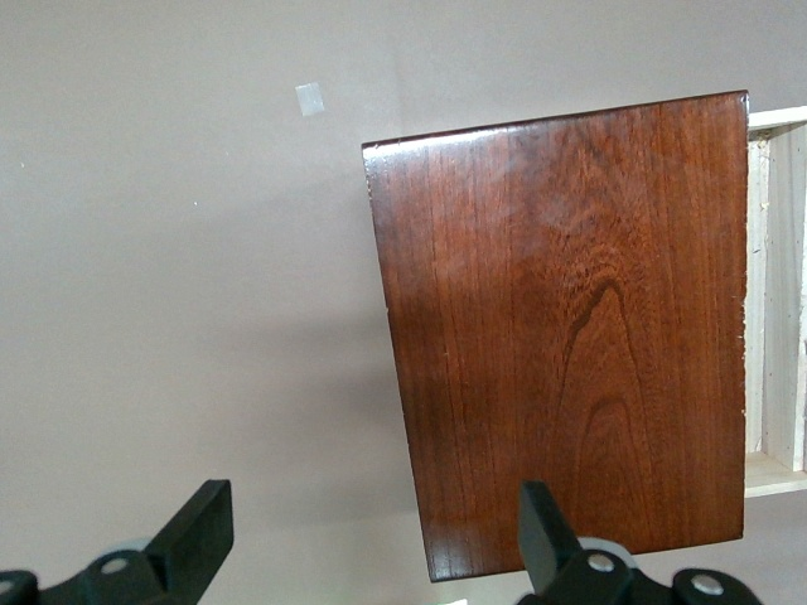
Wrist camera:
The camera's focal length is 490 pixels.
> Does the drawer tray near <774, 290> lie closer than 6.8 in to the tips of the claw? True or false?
False
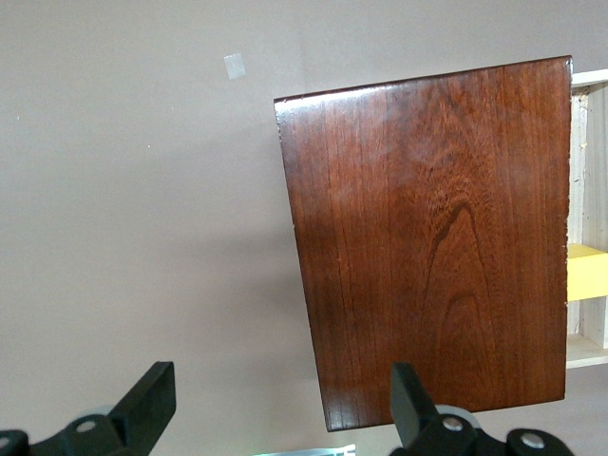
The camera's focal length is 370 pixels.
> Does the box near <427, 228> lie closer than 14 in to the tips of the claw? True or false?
True
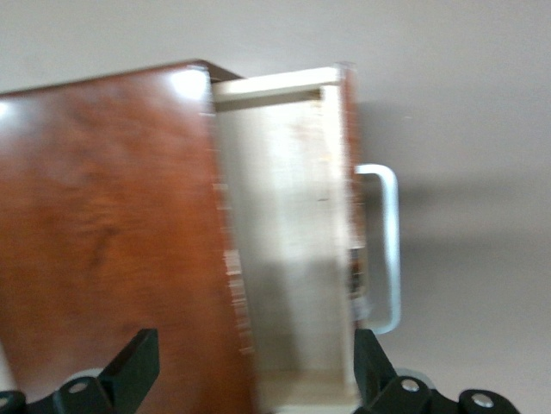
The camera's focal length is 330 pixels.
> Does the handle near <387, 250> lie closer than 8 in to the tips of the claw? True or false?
False
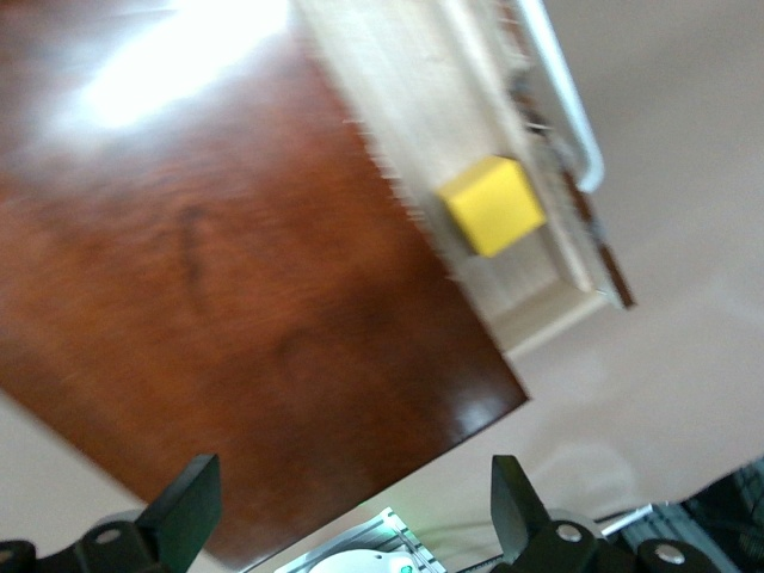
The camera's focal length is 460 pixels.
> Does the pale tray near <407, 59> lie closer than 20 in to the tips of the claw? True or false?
True
